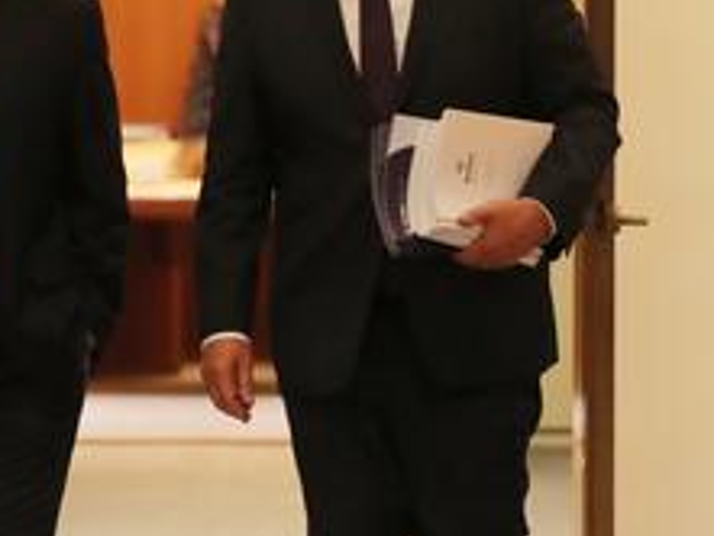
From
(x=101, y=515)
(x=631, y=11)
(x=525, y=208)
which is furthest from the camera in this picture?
(x=101, y=515)

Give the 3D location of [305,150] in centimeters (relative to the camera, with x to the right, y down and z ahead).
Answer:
(-8, -18, 522)

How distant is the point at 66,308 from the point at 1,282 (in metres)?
0.11

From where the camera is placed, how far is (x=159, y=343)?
1549 centimetres

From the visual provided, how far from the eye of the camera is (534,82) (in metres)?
5.25

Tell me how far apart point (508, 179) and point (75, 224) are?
2.45 feet

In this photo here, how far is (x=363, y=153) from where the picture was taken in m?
5.15

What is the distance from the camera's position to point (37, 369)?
5305 mm

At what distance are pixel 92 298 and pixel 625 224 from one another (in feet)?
6.03

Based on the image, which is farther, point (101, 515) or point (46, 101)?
point (101, 515)

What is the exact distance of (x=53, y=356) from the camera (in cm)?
531

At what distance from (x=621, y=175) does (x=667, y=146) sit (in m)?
0.12

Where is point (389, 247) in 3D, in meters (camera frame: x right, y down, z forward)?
(0.05, -0.03, 5.07)

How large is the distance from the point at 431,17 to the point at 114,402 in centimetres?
951

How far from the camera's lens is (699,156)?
743 cm

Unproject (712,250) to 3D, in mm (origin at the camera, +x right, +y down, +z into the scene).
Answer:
(758, -38, 7448)

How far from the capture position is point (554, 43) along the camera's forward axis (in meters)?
5.20

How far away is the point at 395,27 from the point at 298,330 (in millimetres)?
480

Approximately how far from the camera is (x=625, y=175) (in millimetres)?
7399

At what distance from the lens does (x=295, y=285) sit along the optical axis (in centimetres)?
518

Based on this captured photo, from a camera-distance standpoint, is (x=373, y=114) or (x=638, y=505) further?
(x=638, y=505)

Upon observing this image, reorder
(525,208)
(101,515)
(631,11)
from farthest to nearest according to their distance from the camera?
1. (101,515)
2. (631,11)
3. (525,208)
